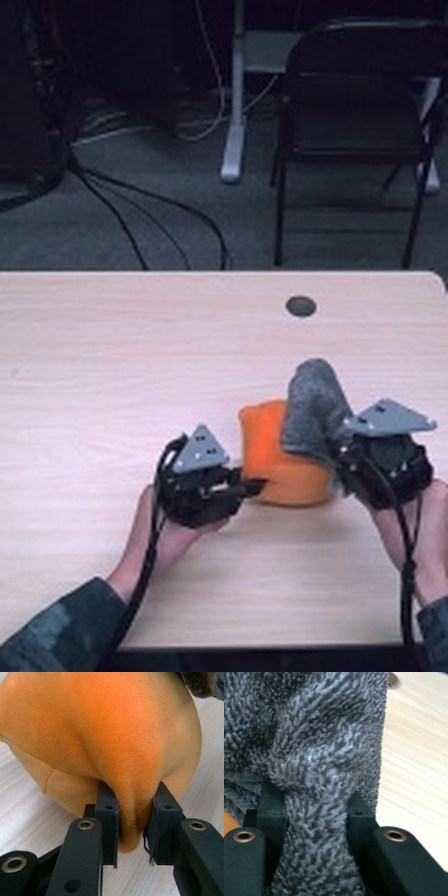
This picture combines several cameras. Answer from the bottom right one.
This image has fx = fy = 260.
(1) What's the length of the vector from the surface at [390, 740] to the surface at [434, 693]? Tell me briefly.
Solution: roughly 14.3 centimeters
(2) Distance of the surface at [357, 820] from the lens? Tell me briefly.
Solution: About 8.0 centimeters from the camera.
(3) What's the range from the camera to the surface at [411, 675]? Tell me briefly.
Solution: Somewhere near 43.3 centimeters.
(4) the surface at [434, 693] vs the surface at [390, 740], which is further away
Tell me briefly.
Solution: The surface at [434, 693], by depth.
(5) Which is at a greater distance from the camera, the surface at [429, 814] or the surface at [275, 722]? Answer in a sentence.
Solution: That's the surface at [429, 814].
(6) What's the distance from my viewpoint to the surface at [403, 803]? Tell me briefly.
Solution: Close to 28.7 centimeters.
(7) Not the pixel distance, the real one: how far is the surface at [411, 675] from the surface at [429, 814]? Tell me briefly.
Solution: Close to 24.9 centimeters.
